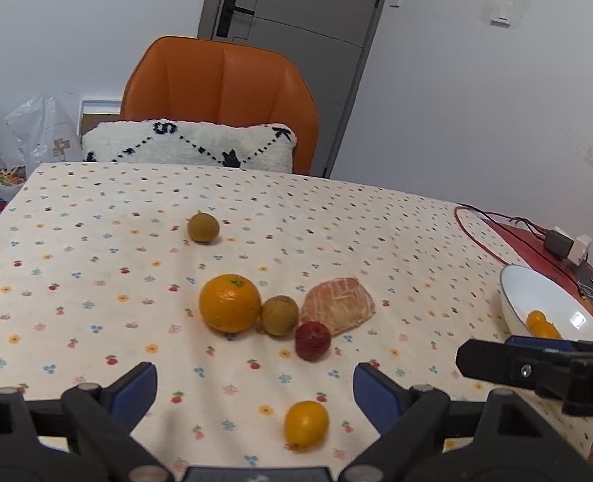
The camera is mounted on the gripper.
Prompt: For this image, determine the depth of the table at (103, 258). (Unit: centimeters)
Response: The camera is 25.7 centimeters from the table at (103, 258).

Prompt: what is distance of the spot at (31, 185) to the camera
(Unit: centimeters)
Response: 31.7 centimeters, roughly.

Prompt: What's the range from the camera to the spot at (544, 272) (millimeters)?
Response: The camera is 542 millimeters from the spot at (544, 272).

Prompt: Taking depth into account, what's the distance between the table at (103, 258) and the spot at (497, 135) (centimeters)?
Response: Around 126.5 centimeters, point to point.

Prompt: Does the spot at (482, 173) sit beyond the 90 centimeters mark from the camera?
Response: Yes

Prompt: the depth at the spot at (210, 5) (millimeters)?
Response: It's roughly 1420 millimeters from the lens.

